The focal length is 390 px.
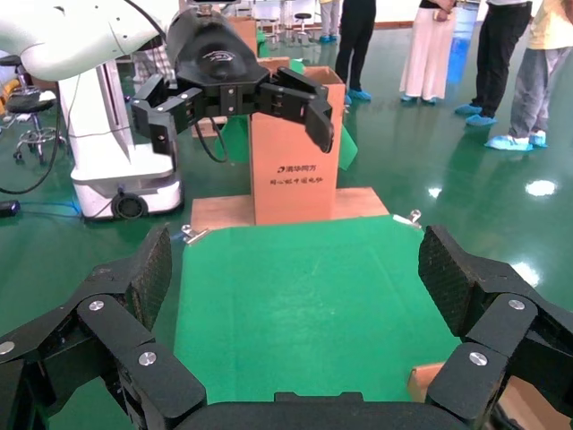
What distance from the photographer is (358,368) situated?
2.169 feet

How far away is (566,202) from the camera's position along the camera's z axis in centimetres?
249.5

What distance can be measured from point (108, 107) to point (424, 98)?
122.71 inches

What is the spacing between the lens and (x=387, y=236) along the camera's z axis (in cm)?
99.2

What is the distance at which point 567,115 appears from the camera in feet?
12.407

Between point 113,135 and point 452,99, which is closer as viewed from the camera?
point 113,135

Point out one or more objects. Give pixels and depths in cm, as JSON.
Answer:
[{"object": "tall cardboard carton", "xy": [294, 152], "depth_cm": 190.2}]

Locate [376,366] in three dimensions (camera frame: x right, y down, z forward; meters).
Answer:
(0.152, 0.258, 0.663)

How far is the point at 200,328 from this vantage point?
0.740 m

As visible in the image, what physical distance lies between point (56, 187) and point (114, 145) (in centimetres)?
94.9

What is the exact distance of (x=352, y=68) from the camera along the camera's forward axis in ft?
13.036

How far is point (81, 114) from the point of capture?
204.8 cm

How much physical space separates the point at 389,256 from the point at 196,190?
1.960 m

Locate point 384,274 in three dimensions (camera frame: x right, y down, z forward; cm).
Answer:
(21.6, 13.2, 87.0)

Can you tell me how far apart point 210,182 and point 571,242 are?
220.0cm

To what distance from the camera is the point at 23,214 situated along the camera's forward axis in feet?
8.180

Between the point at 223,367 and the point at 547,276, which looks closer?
the point at 223,367

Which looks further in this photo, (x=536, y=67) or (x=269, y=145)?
(x=536, y=67)
